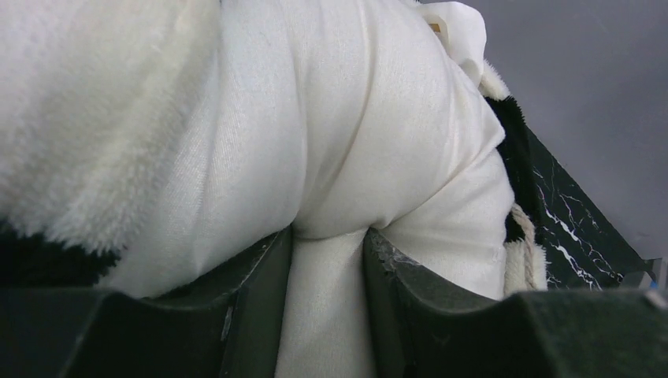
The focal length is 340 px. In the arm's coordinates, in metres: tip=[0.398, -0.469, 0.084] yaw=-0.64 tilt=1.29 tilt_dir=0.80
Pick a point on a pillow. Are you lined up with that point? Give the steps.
Pillow: pixel (354, 118)
Where the gripper would land if lowered vertically: (322, 232)
Offset right in the picture ≈ -0.012 m, ignoring height (the point only appears right of the landing spot because of the viewpoint)
Offset up in the picture ≈ 0.023 m
Picture right, in the arm's axes = (cos(yaw), sin(yaw)) = (cos(-0.64), sin(-0.64)) = (0.802, -0.597)
Picture up, in the arm's axes = (-sin(yaw), cos(yaw)) = (0.597, 0.802)
Move = offset right × picture right + offset up × picture up = -0.012 × (0.802, -0.597) + 0.023 × (0.597, 0.802) = (0.004, 0.026) m
New position = tip + move = (0.398, -0.469) + (0.004, 0.026) = (0.402, -0.443) m
Distance to move = √(0.004² + 0.026²) = 0.026 m
Lined up (within 0.02 m)? 0.026 ≥ 0.02, so no
